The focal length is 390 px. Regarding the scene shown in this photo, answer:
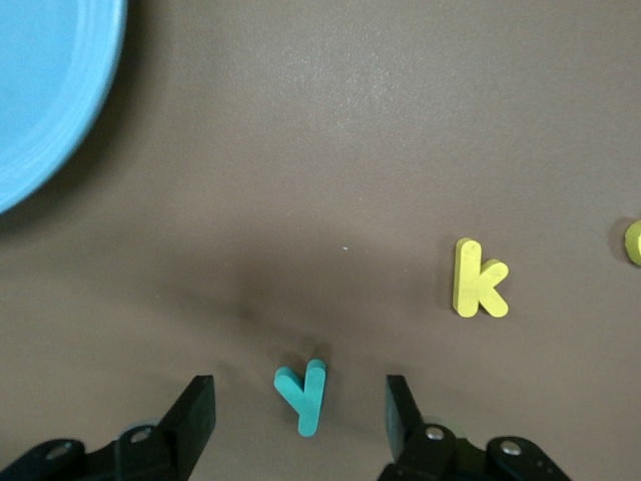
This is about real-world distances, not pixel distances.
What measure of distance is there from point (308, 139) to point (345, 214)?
3.5cm

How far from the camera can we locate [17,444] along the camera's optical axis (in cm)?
18.4

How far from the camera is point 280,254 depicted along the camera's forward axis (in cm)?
16.8

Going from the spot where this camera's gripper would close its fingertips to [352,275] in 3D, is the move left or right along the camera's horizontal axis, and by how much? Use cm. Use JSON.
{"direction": "right", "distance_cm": 2.3}

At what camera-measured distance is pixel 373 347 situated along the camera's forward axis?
175 millimetres

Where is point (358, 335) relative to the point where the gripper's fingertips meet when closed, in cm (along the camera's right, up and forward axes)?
(2.6, 2.2, 1.0)

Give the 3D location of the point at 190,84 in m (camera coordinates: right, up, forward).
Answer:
(-0.054, 0.065, 0.156)

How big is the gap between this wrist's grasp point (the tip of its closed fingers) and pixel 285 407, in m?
0.022

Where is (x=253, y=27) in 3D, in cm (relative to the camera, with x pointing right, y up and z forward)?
(-2.8, 8.6, 15.3)

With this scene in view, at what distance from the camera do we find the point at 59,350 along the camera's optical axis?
0.576 ft

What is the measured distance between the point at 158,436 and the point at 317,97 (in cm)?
13.2

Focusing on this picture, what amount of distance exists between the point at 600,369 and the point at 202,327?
18.3 cm

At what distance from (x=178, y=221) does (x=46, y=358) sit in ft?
0.297

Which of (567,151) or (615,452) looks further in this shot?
(615,452)

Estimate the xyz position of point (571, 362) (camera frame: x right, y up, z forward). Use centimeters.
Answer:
(11.4, -5.4, 17.7)

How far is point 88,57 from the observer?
0.136m

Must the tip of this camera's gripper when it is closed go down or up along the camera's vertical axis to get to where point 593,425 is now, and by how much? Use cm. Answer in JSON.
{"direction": "down", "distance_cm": 2.3}

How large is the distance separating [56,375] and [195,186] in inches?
4.36

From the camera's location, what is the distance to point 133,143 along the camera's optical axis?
15.9cm

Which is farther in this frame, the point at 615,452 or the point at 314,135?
the point at 615,452

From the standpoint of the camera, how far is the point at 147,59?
15.3 centimetres

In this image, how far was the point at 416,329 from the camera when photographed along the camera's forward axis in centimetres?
17.4

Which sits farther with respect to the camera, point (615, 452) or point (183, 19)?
point (615, 452)

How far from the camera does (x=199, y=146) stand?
160 mm

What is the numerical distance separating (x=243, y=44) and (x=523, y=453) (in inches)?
6.55
